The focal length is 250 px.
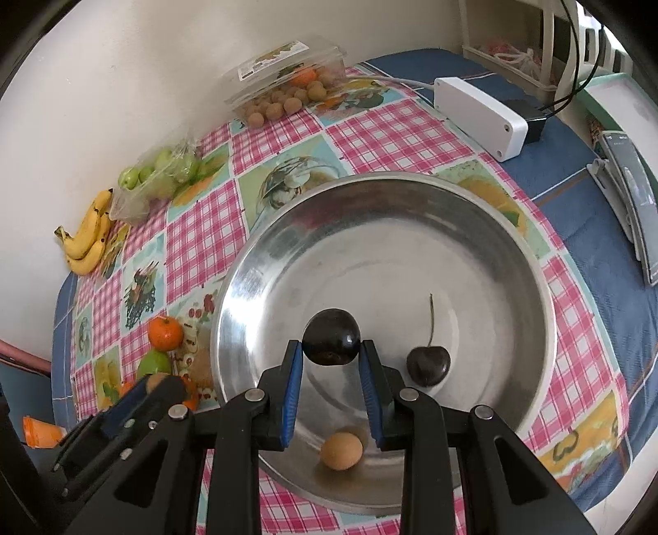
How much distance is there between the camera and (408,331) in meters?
0.163

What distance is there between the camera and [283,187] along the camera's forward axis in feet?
0.801

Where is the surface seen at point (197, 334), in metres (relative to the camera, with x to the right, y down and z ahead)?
(-0.125, 0.050, 0.215)

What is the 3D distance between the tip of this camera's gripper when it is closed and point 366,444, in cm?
7.7

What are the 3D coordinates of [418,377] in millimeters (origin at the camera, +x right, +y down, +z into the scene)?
(53, 55, 134)

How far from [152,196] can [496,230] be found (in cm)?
41.5

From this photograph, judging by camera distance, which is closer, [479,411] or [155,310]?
[479,411]

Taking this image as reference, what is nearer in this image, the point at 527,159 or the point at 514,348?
the point at 514,348

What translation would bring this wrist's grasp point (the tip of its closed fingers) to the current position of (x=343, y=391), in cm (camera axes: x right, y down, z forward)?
(1.0, 3.8, 3.3)

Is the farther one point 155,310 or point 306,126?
point 306,126

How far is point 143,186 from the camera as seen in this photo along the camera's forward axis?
0.267 m

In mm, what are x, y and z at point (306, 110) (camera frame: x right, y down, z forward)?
(-30, -243, 293)

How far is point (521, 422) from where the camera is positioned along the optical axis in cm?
9.3

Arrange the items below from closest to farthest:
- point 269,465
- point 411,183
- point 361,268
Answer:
point 269,465 < point 411,183 < point 361,268

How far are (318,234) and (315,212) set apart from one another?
19 mm

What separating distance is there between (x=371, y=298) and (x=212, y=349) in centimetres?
12.2

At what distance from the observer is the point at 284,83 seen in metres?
0.244

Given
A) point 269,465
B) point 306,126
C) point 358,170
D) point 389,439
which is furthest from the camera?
point 306,126

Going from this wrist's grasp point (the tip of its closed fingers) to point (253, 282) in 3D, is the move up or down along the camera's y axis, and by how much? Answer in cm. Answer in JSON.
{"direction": "up", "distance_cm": 3.7}

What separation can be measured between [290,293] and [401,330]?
90 millimetres

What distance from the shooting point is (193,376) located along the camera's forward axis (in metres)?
0.202

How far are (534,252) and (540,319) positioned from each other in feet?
0.228

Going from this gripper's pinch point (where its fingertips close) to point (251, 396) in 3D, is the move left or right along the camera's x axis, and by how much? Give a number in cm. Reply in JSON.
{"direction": "left", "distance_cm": 2.7}

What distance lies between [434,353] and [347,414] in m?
0.072

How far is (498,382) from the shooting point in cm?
12.7

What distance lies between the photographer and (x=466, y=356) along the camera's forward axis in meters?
0.144

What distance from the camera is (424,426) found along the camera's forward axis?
6.1cm
